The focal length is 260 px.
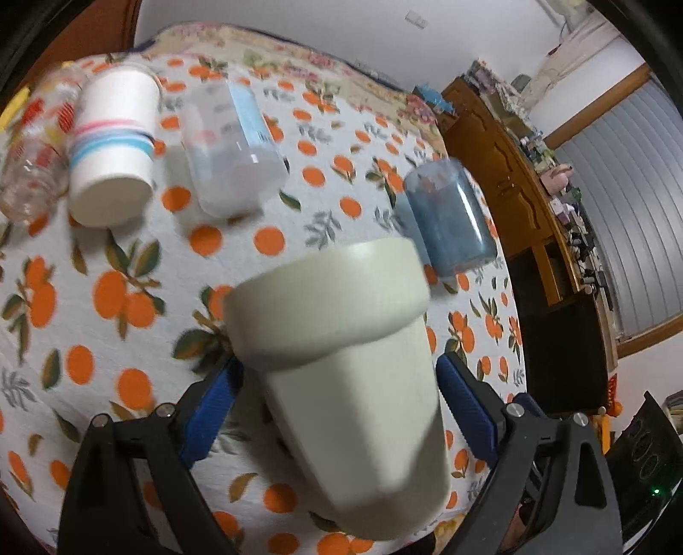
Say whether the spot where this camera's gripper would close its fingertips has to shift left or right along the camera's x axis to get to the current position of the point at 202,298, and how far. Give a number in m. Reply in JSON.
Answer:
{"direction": "left", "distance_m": 0.076}

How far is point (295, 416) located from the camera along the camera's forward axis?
0.08 metres

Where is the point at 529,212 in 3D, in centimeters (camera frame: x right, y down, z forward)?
(103.3, -38.8, 110.8)

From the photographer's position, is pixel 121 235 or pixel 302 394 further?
pixel 121 235

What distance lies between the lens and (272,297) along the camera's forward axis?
7.8 centimetres

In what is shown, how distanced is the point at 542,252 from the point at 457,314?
1.23m

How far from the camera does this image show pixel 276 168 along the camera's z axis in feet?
0.44

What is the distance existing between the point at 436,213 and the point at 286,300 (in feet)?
0.59

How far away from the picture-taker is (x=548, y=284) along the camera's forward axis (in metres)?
0.97

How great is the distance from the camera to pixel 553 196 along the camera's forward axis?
44.87 inches

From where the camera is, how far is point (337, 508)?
0.08 meters

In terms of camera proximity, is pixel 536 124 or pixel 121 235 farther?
pixel 536 124

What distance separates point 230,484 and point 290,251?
0.15 metres

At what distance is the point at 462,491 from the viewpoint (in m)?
0.17

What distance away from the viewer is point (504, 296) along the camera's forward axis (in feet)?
1.02

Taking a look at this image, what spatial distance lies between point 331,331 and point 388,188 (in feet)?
0.70

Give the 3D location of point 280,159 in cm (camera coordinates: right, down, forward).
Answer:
(-3.3, -7.1, 13.5)

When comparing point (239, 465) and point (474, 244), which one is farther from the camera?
point (474, 244)

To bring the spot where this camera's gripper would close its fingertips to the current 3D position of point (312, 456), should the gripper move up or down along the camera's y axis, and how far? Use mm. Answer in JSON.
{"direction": "down", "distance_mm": 30}

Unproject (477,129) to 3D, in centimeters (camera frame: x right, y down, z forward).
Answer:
(96.9, -108.3, 142.0)

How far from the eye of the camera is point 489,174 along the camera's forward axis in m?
1.35

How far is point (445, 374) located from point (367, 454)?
46 millimetres

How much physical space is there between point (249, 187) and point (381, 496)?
0.17 meters

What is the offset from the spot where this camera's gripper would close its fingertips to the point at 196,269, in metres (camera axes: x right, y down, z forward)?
(-0.082, -0.043, 0.005)

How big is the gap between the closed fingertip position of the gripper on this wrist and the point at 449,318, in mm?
146

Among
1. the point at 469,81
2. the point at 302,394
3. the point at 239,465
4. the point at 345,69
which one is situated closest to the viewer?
the point at 302,394

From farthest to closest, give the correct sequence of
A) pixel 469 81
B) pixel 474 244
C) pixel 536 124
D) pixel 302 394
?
1. pixel 469 81
2. pixel 536 124
3. pixel 474 244
4. pixel 302 394
